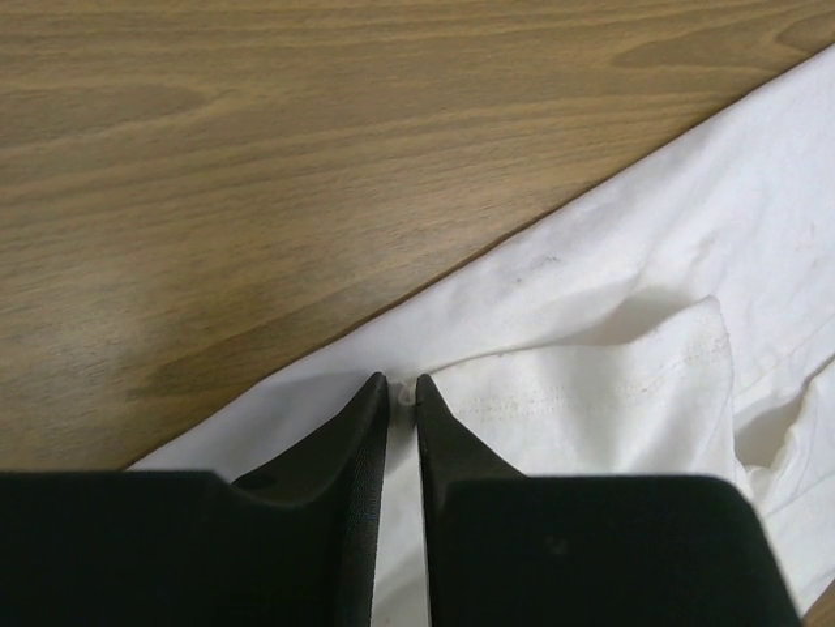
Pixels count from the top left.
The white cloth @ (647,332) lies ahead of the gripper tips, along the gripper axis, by 3.2 centimetres.
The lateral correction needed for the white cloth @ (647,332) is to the right.
